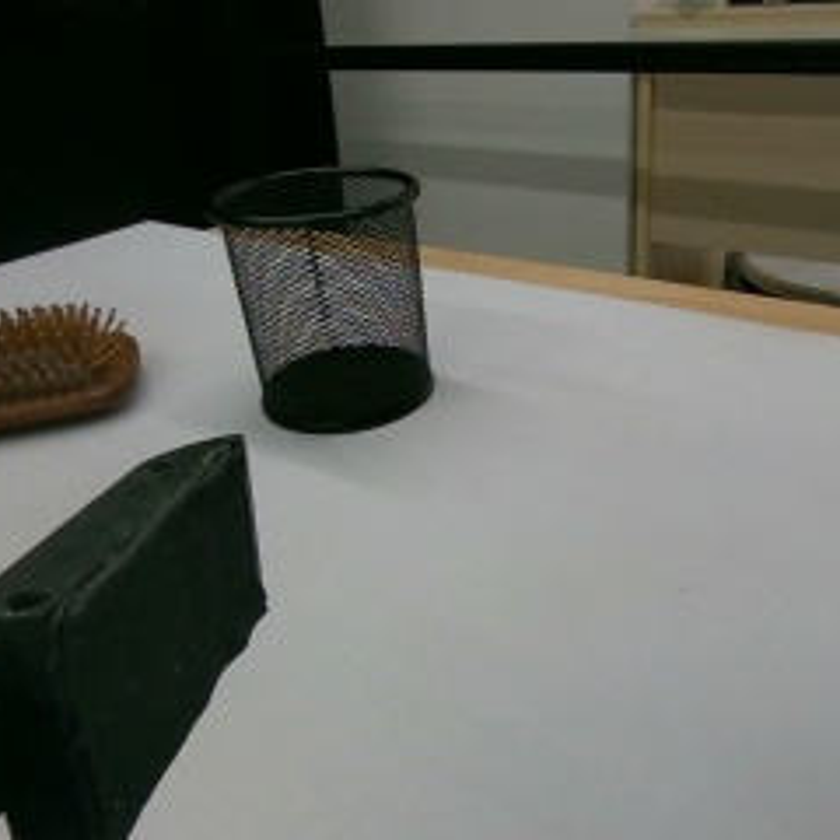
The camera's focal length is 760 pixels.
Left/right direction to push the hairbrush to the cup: right.
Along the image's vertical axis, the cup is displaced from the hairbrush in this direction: up.
